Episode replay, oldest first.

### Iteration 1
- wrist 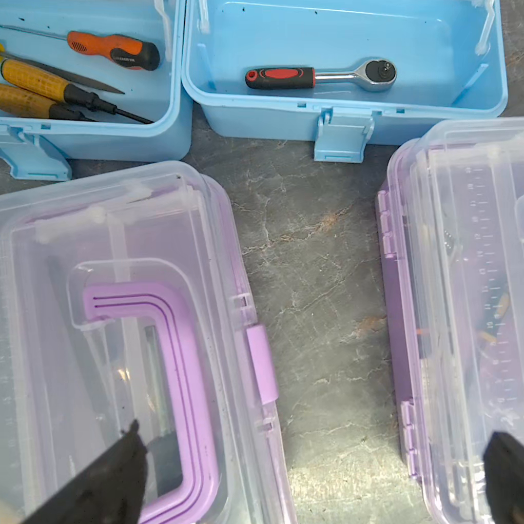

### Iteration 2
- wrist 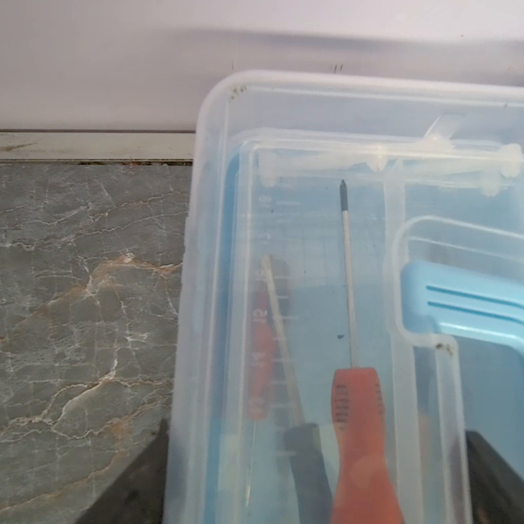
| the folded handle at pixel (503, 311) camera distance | 0.102 m. |
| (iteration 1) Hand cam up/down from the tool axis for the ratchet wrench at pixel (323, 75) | Up. |
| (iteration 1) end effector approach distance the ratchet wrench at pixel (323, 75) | 0.323 m. |
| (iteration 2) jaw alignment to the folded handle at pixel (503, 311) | Right 0.059 m, up 0.029 m. |
